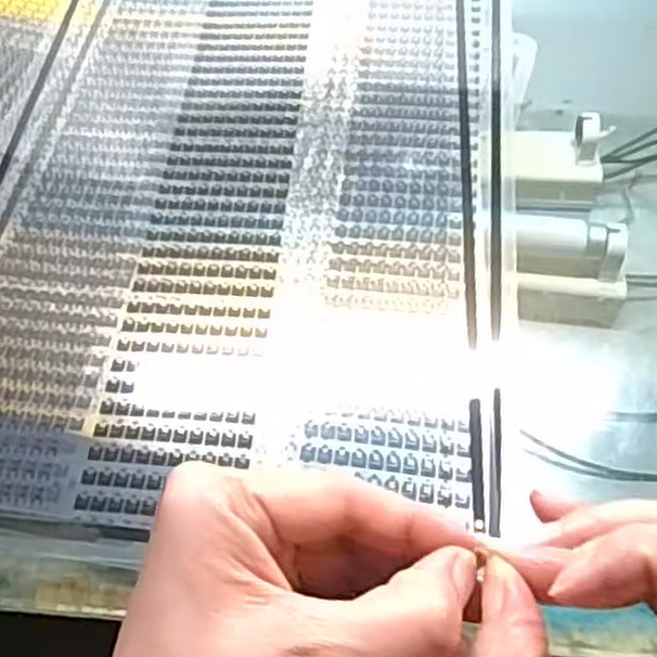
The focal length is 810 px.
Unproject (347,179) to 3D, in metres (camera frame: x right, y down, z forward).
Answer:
(0.009, -0.074, 0.398)

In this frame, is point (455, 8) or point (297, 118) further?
point (455, 8)

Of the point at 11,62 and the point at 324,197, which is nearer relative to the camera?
the point at 324,197

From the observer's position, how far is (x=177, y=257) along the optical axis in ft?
1.231

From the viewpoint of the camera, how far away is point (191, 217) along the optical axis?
1.274ft

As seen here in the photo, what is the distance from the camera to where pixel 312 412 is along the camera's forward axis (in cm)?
33.1

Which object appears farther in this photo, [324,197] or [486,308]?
[324,197]

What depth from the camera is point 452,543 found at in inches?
9.18

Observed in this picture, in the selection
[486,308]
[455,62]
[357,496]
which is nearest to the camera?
[357,496]

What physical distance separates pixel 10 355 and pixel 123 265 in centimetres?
6.4

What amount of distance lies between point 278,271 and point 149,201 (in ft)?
0.263

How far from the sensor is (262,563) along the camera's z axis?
218mm

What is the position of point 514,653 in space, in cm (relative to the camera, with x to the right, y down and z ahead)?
(4.4, 7.7, 20.9)

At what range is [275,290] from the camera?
1.193ft

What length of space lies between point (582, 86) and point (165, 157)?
16.97 inches

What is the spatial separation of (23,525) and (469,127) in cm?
28.0

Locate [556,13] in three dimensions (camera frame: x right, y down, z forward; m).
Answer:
(0.212, -0.293, 0.741)

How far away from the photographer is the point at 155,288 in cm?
36.7

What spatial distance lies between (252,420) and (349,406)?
0.040 metres

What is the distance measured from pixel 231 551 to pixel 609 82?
1.993 feet

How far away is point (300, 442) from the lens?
325 mm

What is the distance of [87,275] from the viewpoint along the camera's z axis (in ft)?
1.219

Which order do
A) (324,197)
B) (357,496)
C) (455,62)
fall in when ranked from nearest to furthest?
1. (357,496)
2. (324,197)
3. (455,62)
